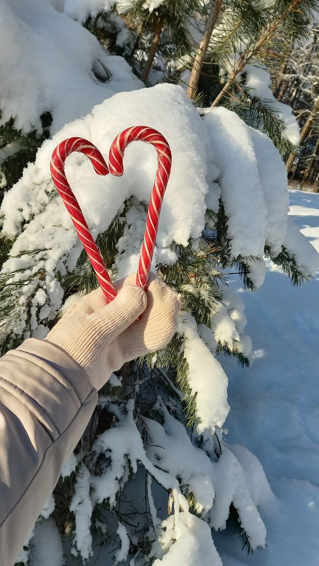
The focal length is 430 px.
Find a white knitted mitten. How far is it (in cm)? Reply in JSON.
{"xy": [117, 327], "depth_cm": 35.4}
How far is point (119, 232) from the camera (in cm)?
43.8
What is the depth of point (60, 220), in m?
0.400
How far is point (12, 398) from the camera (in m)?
0.282
